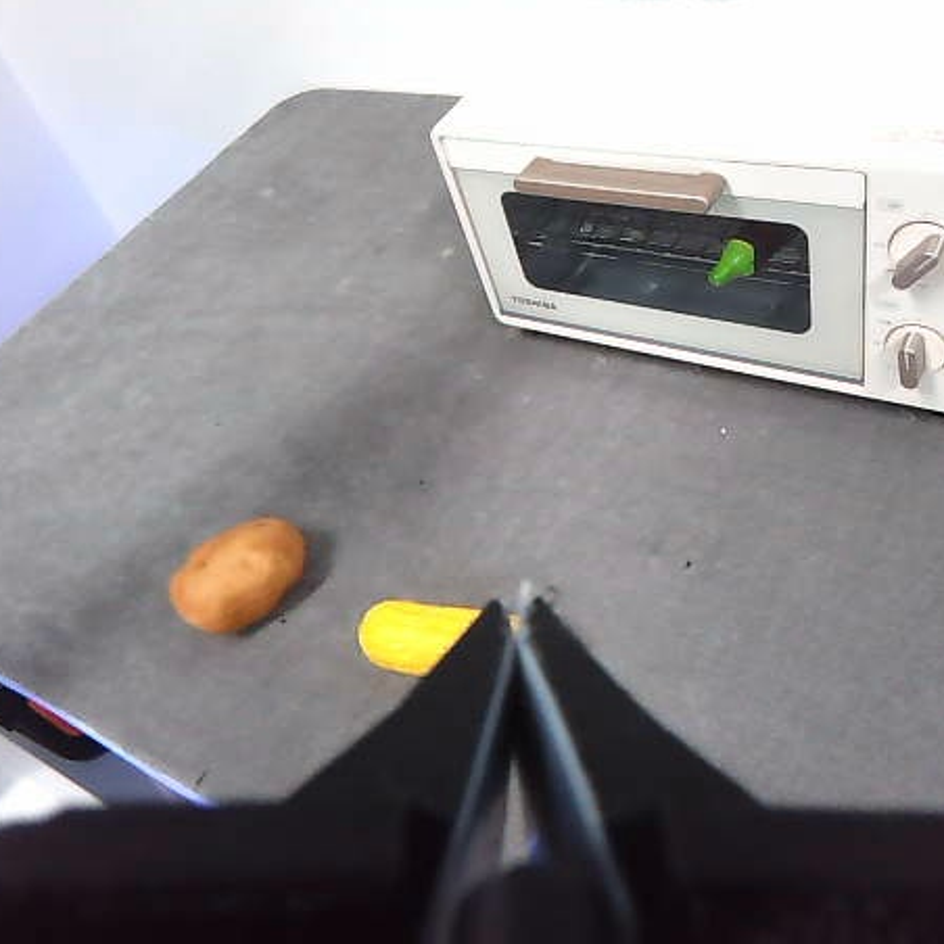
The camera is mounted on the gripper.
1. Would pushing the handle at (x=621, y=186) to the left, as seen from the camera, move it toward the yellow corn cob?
yes
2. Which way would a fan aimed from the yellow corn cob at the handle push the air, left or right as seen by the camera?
right
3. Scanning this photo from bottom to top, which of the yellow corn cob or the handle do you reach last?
the handle
